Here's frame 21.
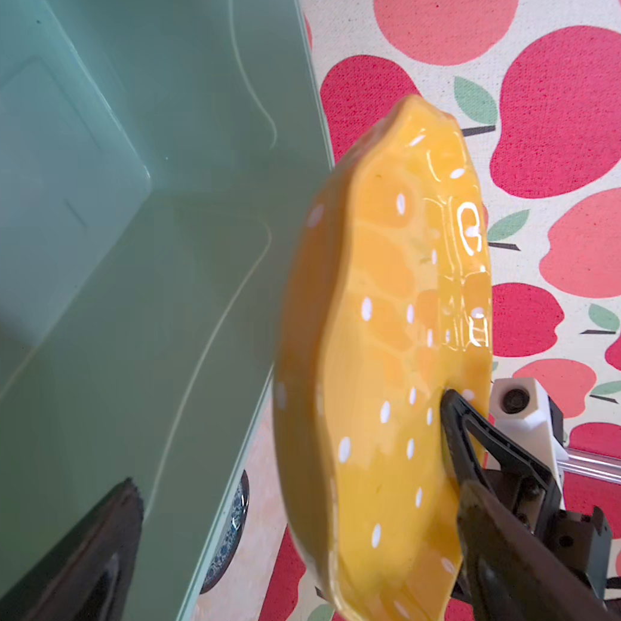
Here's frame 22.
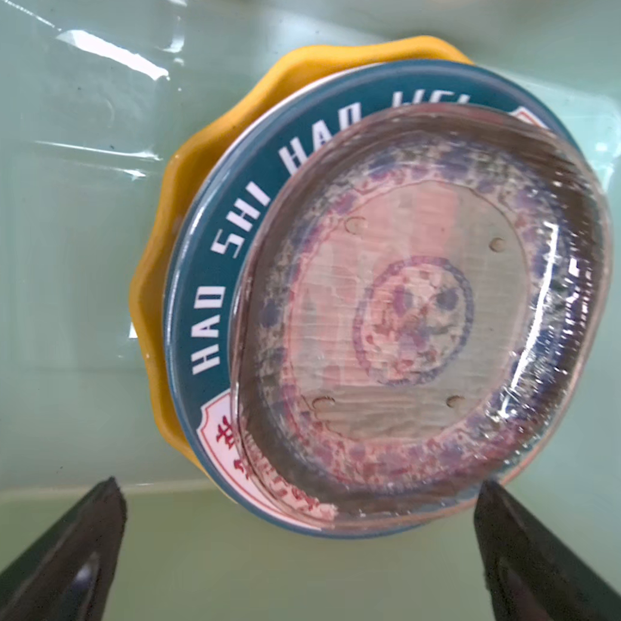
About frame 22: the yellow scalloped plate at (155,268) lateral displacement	4.8 cm to the left
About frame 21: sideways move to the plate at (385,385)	3.6 cm to the right
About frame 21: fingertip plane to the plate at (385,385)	6.3 cm
